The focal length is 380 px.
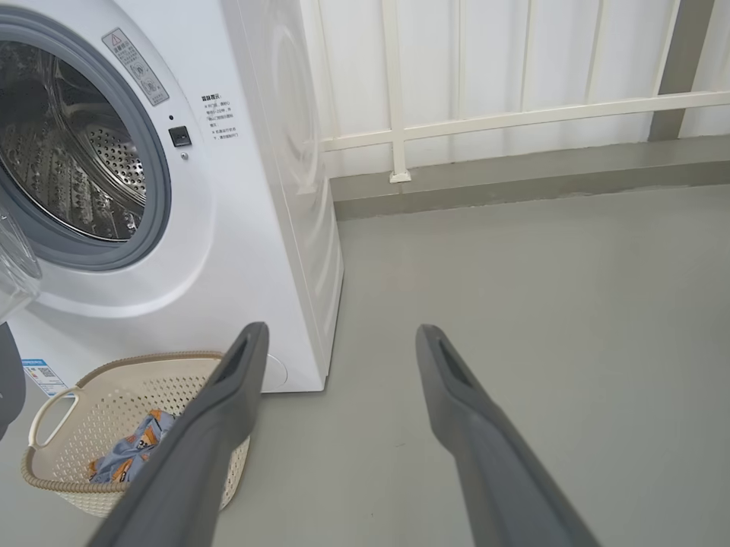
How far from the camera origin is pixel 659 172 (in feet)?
3.542

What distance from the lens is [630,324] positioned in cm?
69.6

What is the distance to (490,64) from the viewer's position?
109.3cm

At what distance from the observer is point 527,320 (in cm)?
73.7

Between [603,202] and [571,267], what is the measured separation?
351 millimetres

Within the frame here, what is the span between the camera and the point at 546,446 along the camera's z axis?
527 millimetres

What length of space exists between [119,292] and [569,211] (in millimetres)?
1078

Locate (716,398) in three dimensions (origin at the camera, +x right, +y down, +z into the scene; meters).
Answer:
(0.492, 0.176, 0.556)

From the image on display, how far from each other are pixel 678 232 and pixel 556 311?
16.88 inches

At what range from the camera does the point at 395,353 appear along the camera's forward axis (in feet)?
2.310

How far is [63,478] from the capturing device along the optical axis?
1.570 feet

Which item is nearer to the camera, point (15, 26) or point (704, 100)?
point (15, 26)

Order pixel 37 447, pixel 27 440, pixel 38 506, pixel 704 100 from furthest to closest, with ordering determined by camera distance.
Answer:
1. pixel 704 100
2. pixel 27 440
3. pixel 38 506
4. pixel 37 447

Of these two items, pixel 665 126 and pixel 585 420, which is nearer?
pixel 585 420

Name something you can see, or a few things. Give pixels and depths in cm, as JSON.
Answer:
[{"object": "white railing", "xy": [528, 115], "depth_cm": 111.7}]

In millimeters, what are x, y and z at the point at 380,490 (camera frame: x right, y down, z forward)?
(19, 287, 501)

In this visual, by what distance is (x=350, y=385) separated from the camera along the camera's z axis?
2.148ft

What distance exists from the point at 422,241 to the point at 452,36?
579 millimetres
